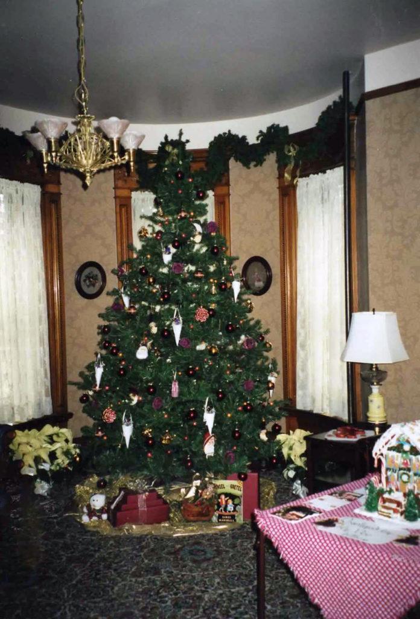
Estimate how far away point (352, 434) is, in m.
4.11
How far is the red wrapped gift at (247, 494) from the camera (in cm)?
432.0
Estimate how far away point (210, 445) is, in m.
4.18
